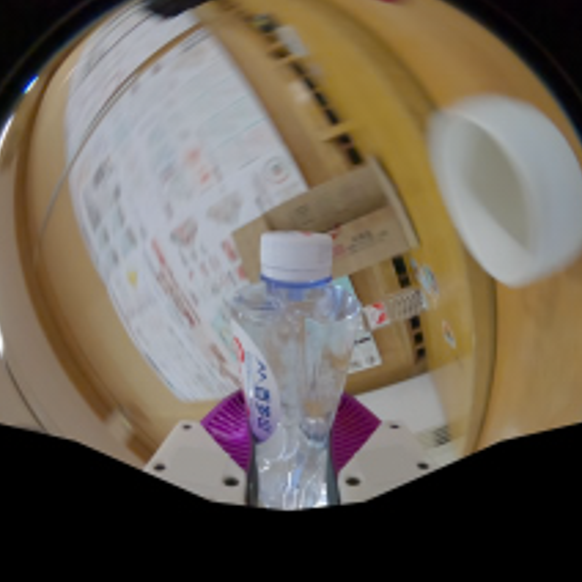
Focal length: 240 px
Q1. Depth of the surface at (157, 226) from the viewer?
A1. Approx. 33 in

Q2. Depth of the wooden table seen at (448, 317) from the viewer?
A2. Approx. 14 in

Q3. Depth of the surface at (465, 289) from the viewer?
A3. Approx. 10 in

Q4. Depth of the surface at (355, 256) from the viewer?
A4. Approx. 21 in

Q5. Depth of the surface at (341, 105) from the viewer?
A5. Approx. 17 in

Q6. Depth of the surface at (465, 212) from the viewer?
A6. Approx. 4 in

